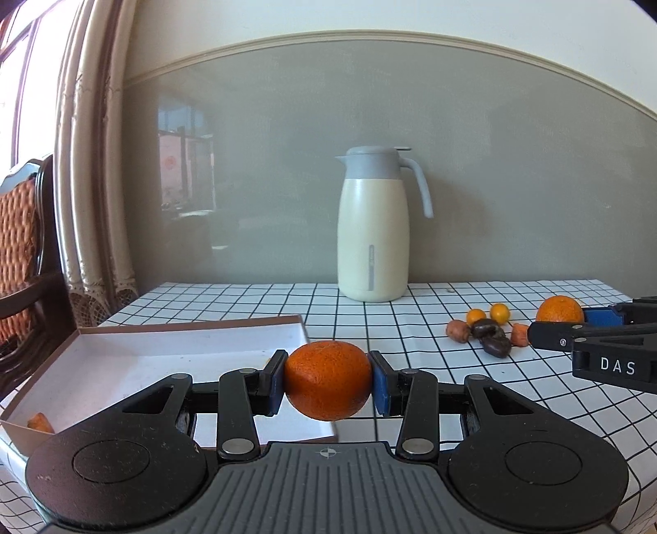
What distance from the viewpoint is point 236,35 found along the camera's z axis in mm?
530

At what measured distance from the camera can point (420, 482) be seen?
49 mm

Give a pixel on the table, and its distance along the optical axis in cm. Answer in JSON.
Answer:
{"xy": [472, 295], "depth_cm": 56.3}

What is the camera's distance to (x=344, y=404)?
0.385 ft

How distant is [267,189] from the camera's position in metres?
0.63

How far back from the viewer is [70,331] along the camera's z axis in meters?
0.61

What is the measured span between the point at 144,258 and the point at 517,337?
0.82 m

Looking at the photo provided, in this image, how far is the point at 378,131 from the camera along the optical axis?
0.58m

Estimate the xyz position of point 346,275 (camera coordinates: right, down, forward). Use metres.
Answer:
(0.033, -0.015, 0.551)

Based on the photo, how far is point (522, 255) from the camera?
625mm

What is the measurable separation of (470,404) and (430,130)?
63.2 centimetres

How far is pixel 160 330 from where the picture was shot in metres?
0.36

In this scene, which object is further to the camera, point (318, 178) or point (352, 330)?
point (318, 178)

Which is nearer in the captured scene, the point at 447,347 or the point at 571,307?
the point at 571,307

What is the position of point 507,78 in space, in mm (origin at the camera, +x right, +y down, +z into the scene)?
(420, -481, 506)

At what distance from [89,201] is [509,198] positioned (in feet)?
3.17

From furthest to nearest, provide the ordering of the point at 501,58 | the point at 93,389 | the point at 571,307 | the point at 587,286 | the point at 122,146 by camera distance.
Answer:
the point at 122,146, the point at 587,286, the point at 501,58, the point at 93,389, the point at 571,307

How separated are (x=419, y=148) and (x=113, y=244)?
73.0cm

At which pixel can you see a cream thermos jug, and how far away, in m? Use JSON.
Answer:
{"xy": [371, 246], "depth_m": 0.511}
